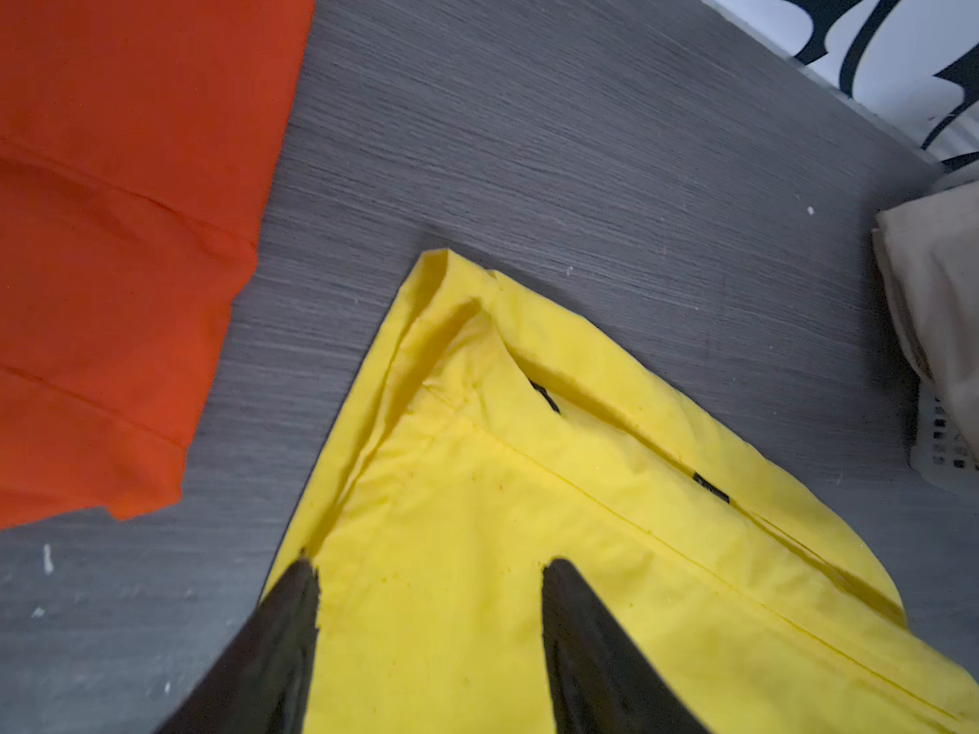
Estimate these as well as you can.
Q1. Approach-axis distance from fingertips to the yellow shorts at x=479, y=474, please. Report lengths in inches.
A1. 4.4 in or so.

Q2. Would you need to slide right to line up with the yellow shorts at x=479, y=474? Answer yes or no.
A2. yes

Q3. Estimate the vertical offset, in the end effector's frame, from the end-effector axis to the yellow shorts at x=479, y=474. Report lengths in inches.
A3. Move the gripper 2.9 in down.

